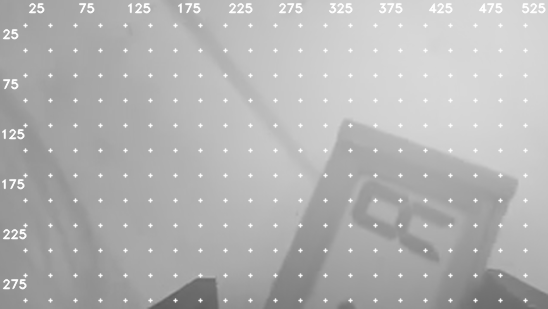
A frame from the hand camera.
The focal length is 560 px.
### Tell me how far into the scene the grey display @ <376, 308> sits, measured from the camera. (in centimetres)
9.9 cm

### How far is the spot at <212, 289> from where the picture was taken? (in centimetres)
9.9 cm

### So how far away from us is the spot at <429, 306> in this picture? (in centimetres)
9.7 cm

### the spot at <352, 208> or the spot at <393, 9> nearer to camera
the spot at <352, 208>

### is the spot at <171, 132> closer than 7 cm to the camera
no

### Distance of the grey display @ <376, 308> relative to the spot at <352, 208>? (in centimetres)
1.9 cm

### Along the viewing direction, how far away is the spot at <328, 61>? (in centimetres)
13.2 cm

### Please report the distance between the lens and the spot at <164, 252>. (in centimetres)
11.8 cm

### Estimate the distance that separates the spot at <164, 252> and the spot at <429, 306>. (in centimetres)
5.6 cm

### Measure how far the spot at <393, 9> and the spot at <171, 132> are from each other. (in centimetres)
6.0 cm

